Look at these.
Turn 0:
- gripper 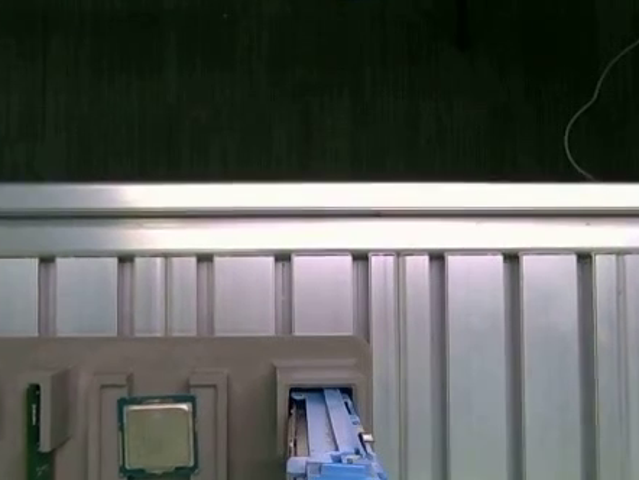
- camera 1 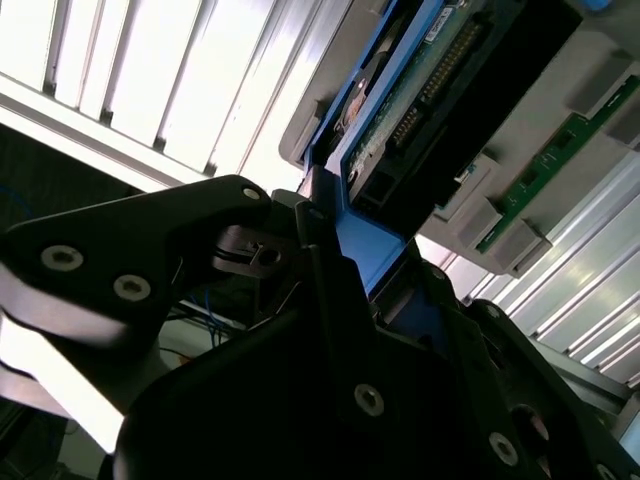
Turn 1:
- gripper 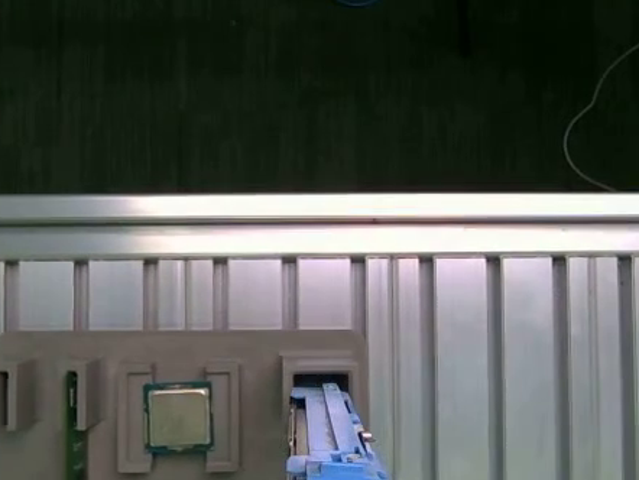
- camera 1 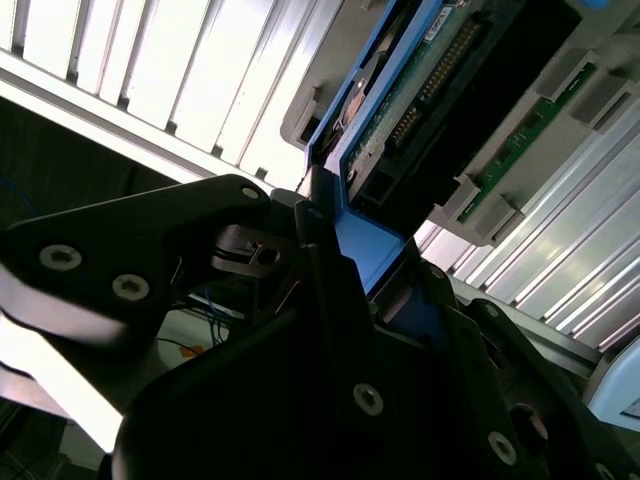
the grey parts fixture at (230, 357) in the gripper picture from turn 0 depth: 0.276 meters.
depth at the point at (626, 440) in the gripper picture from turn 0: 0.298 meters.
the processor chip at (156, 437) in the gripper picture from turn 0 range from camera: 0.258 meters.
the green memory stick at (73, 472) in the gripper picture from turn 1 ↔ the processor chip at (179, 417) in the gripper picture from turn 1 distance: 0.061 meters.
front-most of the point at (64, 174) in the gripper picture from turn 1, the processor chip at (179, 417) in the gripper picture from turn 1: The processor chip at (179, 417) in the gripper picture from turn 1.
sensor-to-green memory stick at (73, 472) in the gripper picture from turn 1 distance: 0.284 meters.
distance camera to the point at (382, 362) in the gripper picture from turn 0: 0.292 meters.
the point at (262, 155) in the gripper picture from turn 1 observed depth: 1.156 meters.
